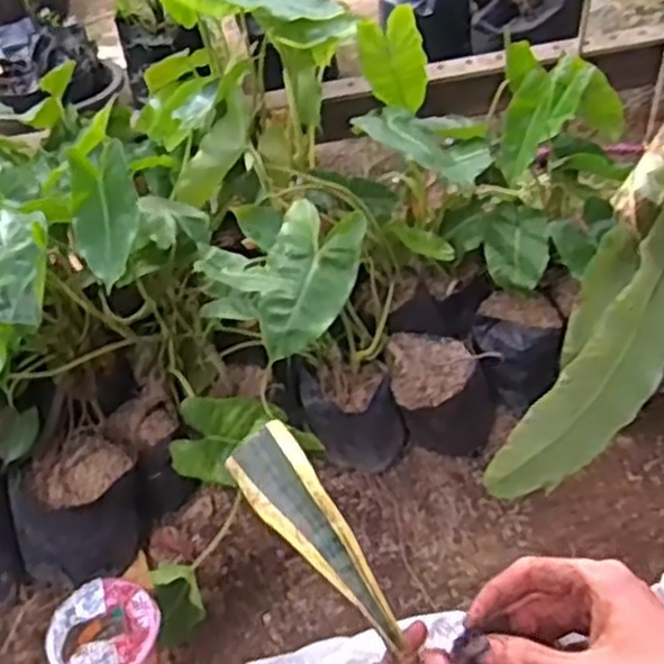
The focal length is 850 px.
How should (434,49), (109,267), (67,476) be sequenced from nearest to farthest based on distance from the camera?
(109,267) → (67,476) → (434,49)

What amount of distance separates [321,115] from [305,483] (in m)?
0.567

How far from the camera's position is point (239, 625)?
913 millimetres

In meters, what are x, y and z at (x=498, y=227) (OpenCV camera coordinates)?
(0.186, -0.118, 0.942)

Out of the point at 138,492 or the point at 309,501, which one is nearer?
the point at 309,501

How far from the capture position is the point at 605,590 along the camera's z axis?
43.2 cm

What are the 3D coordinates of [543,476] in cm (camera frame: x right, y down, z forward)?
(19.3, 13.1, 79.2)

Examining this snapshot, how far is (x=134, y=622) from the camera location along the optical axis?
747 millimetres

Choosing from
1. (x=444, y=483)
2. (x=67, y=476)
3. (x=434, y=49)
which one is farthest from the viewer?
(x=434, y=49)

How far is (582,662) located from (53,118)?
2.659 ft

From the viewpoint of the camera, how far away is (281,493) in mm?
550

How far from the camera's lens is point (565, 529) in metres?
0.933

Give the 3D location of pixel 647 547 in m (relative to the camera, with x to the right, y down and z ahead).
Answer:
(0.328, 0.221, 0.907)

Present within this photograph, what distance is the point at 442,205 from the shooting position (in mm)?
1042

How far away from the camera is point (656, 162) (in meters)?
0.801

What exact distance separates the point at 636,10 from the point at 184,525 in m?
1.897

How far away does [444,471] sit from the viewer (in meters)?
1.001

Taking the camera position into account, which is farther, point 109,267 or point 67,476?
point 67,476

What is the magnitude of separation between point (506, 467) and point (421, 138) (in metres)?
0.356

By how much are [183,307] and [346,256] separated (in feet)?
0.629

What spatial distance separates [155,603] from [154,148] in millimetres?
483

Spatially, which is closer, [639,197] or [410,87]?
[639,197]

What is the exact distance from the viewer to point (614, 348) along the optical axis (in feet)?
2.468
